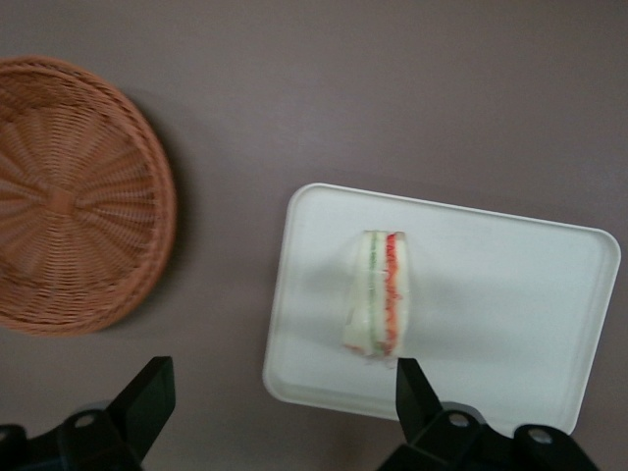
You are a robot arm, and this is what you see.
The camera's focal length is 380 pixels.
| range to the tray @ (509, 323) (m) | 0.447 |
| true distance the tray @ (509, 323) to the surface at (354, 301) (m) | 0.185 |
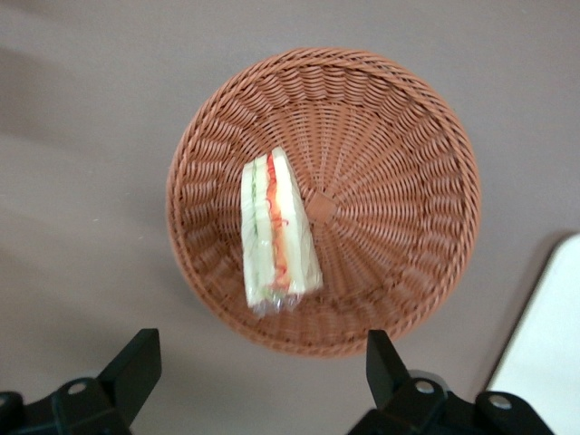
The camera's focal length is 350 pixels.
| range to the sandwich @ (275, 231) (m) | 0.288 |
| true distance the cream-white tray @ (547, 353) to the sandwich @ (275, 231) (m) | 0.363 |
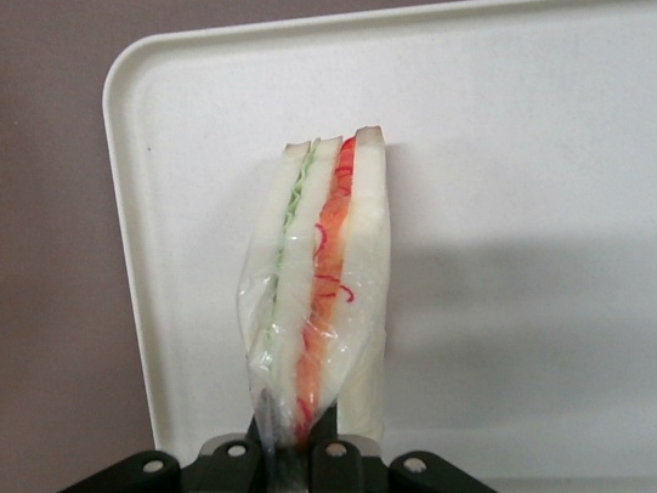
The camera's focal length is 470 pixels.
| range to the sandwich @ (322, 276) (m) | 0.157 |
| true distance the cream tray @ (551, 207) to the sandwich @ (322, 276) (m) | 0.142 |
